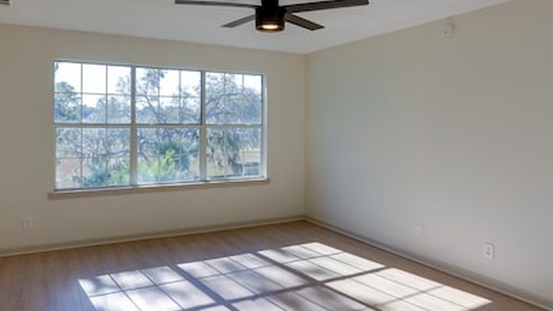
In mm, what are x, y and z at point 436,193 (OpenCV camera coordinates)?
(1535, 356, 4163)

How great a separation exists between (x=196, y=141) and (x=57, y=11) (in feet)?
7.30

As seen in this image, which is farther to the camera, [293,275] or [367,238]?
[367,238]

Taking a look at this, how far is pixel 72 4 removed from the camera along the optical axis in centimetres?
333

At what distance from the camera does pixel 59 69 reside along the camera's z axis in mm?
4295

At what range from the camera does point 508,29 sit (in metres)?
3.45

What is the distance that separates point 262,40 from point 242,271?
2.65 metres

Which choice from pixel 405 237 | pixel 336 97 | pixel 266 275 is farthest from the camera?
pixel 336 97

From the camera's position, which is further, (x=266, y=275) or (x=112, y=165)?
(x=112, y=165)

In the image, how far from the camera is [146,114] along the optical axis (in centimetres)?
482

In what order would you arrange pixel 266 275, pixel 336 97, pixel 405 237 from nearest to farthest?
pixel 266 275
pixel 405 237
pixel 336 97

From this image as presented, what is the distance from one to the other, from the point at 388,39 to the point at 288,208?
8.72ft

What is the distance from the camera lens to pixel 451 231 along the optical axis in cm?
404

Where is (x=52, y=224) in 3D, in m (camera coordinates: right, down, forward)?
(-2.40, 0.74, 4.31)

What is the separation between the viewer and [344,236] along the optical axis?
522 cm

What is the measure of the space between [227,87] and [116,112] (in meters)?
1.48

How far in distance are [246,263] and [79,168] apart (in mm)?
2137

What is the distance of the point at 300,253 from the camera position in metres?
4.48

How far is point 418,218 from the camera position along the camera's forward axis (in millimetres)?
4351

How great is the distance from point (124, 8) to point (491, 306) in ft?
12.5

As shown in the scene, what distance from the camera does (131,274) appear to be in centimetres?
372

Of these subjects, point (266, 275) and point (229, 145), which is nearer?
point (266, 275)

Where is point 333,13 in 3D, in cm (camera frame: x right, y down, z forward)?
(51, -129, 373)
